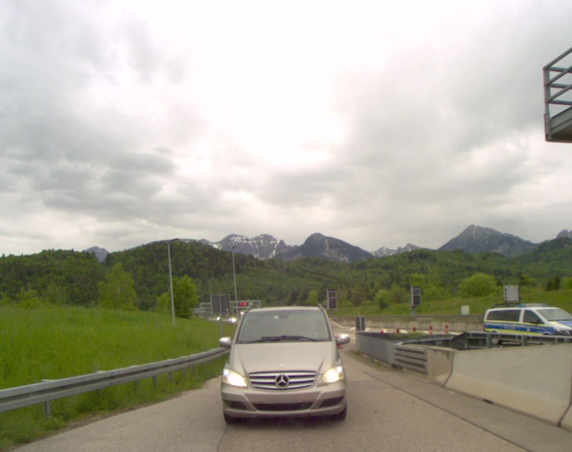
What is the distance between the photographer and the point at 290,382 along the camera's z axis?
5430 millimetres

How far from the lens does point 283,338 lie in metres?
8.13

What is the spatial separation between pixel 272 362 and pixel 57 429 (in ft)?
12.5

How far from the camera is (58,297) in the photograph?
121 feet

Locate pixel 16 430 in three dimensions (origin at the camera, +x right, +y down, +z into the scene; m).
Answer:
(-4.37, 3.27, 6.29)

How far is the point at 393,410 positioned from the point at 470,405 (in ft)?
4.95

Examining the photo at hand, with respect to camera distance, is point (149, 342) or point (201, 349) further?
point (201, 349)

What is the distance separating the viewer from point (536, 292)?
6193 cm

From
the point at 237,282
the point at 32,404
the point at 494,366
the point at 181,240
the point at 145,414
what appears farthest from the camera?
the point at 237,282

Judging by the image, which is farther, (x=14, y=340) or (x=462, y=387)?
(x=14, y=340)

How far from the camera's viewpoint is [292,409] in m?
5.21

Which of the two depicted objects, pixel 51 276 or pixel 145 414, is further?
pixel 51 276

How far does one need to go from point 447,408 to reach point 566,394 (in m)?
2.26

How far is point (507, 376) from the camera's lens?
6.61 meters

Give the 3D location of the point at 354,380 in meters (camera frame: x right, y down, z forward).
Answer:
(1.88, 4.19, 10.80)

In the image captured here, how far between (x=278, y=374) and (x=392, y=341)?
10223mm

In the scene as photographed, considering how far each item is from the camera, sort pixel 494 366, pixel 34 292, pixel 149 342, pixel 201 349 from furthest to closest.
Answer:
1. pixel 34 292
2. pixel 201 349
3. pixel 149 342
4. pixel 494 366

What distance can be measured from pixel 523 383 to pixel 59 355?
37.7ft

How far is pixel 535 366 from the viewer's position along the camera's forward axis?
5992 millimetres

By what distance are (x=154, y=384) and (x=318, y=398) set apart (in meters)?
5.97

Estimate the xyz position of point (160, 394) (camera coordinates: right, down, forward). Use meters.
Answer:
(-3.02, 4.02, 9.51)

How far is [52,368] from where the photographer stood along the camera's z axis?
9892 mm

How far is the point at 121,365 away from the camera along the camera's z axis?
1250 centimetres
